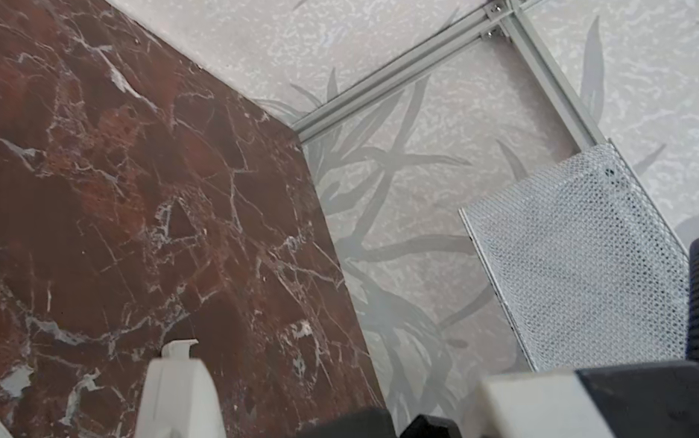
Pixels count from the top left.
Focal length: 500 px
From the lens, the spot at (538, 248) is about 73.1cm away.
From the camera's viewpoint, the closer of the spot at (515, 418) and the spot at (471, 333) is the spot at (515, 418).
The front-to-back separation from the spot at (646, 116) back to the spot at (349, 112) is 14.4cm.
